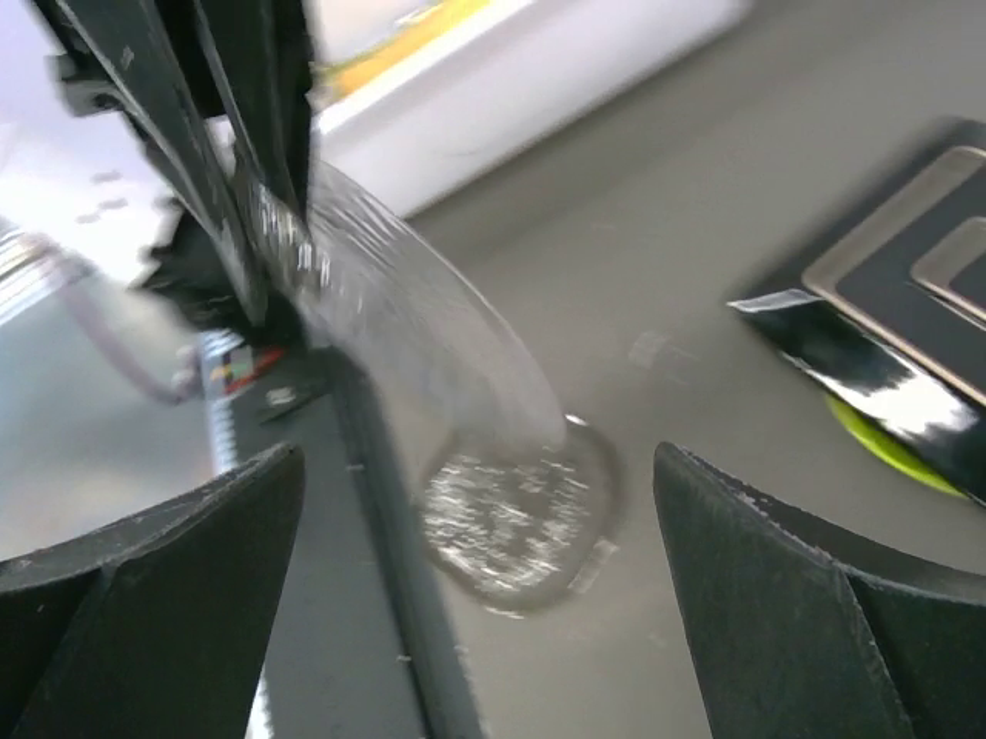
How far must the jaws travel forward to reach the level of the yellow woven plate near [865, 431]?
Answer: around 11.7 cm
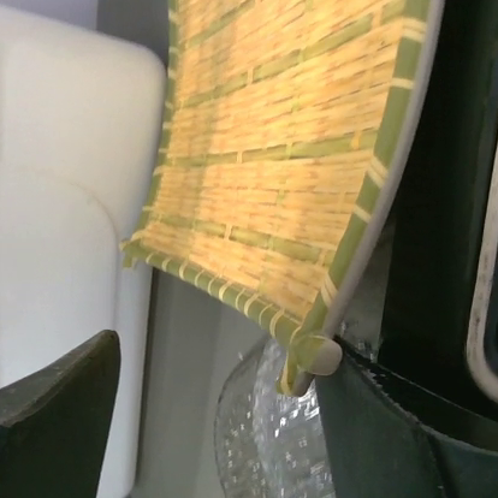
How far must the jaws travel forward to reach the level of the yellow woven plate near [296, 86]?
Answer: around 7.8 cm
